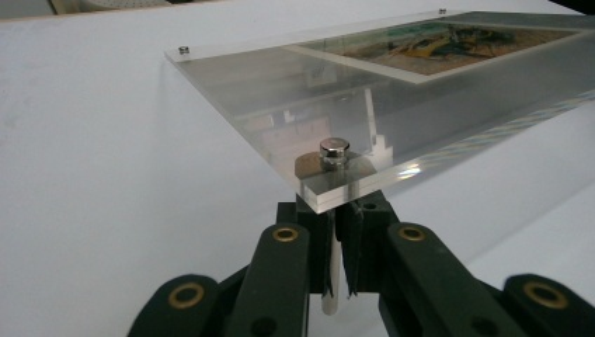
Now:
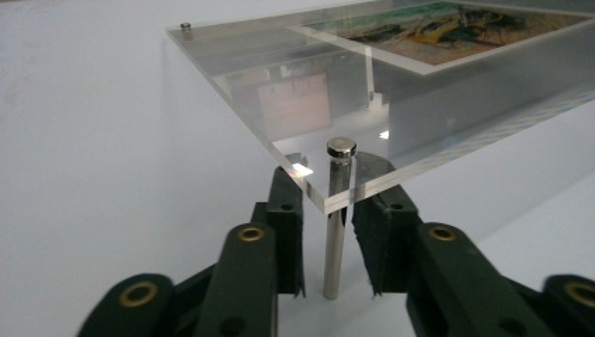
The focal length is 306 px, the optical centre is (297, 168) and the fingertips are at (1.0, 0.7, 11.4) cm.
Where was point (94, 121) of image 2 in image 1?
[92, 144]
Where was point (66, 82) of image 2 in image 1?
[65, 104]
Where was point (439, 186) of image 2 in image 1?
[434, 206]
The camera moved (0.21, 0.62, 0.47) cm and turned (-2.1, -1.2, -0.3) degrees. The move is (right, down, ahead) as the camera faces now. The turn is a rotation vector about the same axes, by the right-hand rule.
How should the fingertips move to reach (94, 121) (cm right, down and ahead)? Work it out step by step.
Match in image 1: (92, 144)
Lens distortion: small
Corrected for the turn = (92, 144) rotated by (2.1, 1.2, 0.3) degrees = (101, 132)
Parallax in y = 132 − 121 = 11 px
Pixels from centre = 132 − 168 = -36 px
Depth = (focal length × move down − pixels from centre × move ahead) ÷ parallax = (306 × 0.62 − (-36) × 0.47) ÷ 11 = (189.72 − (-16.92)) ÷ 11 = 206.64 ÷ 11 = 18.8 cm
Right of the camera = (x − centre x) × depth ÷ focal length = (94 − 297) × 18.8 ÷ 306 = -12.5 cm
Down from the camera = (y − centre y) × depth ÷ focal length = (121 − 168) × 18.8 ÷ 306 = -2.9 cm
Offset = (right, down, depth) − fingertips = (-12.5, -2.9, 18.8) − (1.0, 0.7, 11.4) = (-13.5, -3.6, 7.4) cm
Between the fingers? no
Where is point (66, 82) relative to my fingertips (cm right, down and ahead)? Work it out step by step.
Match in image 1: (65, 104)
Lens distortion: small, but there's too little parallax to triangulate reliably
Depth ≈ 20.6 cm
Right of the camera ≈ -15.8 cm
Down from the camera ≈ -5.9 cm
Offset = (right, down, depth) − fingertips = (-15.8, -5.9, 20.6) − (1.0, 0.7, 11.4) = (-16.8, -6.6, 9.2) cm
Between the fingers? no
